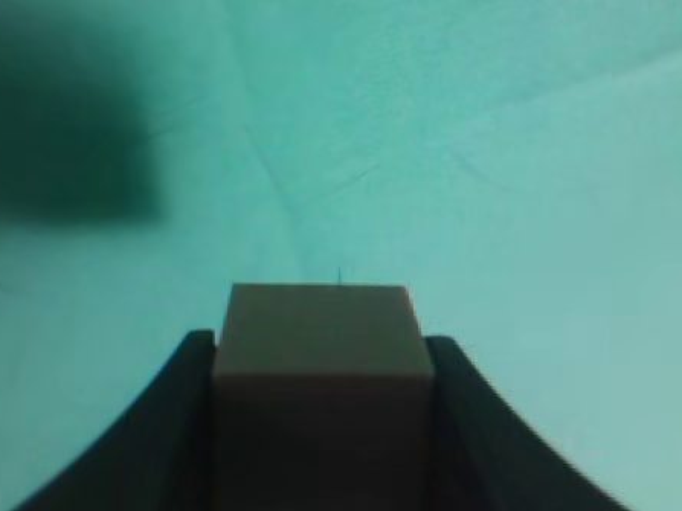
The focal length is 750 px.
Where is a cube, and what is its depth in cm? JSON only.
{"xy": [324, 372], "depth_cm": 9.6}
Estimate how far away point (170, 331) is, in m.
0.199
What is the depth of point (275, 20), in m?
0.199
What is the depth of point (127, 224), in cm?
19.7
